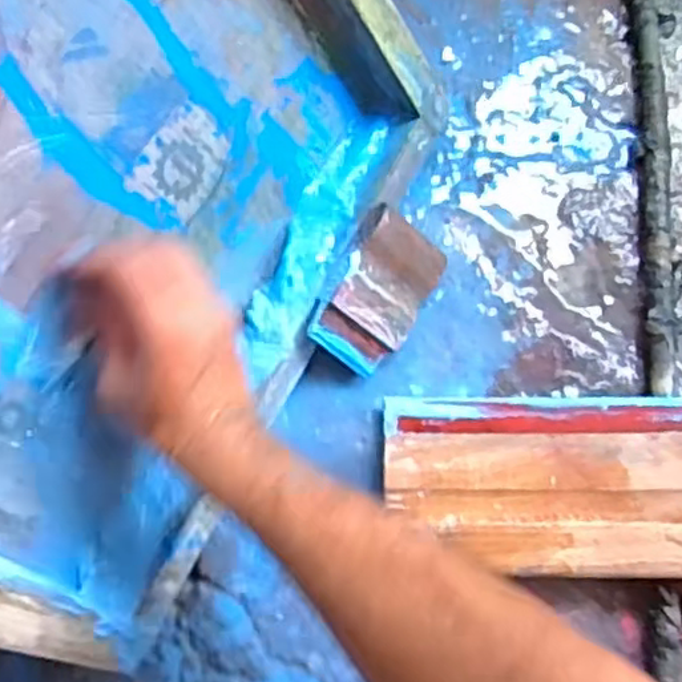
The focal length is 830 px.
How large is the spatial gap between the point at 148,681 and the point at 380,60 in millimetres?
450

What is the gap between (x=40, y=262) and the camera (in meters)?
0.462

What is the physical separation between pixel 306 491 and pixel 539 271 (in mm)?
292

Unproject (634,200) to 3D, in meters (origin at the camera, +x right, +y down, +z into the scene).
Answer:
(0.230, -0.111, 0.640)

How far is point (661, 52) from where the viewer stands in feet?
2.226

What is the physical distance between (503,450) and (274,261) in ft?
0.675

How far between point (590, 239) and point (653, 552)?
233 mm

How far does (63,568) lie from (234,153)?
0.925 feet

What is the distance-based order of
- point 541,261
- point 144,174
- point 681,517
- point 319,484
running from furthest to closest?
point 541,261 > point 681,517 > point 144,174 > point 319,484

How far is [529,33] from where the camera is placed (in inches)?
27.18

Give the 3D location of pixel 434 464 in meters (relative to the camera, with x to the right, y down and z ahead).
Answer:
(0.063, 0.083, 0.566)

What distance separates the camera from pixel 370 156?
1.995 feet

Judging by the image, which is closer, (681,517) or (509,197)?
(681,517)

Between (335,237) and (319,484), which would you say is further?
(335,237)

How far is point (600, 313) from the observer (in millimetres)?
622

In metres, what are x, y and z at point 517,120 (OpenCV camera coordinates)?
(0.144, -0.180, 0.662)

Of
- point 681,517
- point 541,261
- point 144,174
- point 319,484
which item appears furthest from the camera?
point 541,261

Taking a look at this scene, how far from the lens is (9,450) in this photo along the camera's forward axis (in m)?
0.478

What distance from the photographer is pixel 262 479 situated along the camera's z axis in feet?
1.424

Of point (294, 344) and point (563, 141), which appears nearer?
point (294, 344)

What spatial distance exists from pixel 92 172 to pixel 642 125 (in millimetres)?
436

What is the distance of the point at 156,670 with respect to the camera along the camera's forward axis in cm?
57.5

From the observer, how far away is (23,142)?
1.404 feet
